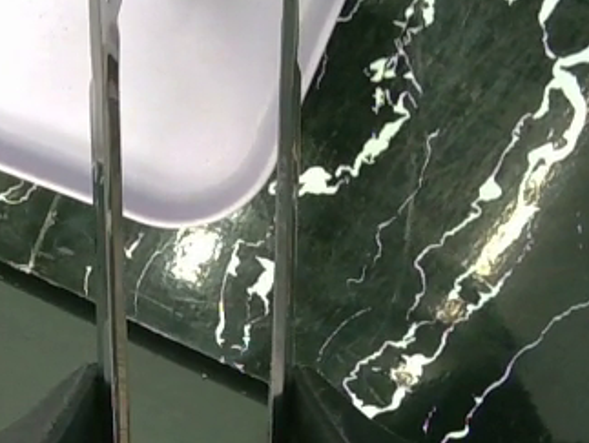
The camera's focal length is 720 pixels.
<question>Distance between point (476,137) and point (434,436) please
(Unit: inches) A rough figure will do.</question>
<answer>It's about 5 in.</answer>
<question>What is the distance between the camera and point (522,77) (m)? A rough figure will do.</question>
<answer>Estimated at 0.23 m.</answer>
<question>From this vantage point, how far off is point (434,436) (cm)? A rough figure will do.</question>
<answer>I'd say 28 cm.</answer>
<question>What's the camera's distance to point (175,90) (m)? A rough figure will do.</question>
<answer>Its depth is about 0.23 m.</answer>
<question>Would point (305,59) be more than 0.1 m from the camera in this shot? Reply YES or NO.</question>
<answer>YES</answer>
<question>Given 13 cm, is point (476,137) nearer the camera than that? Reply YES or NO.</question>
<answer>NO</answer>
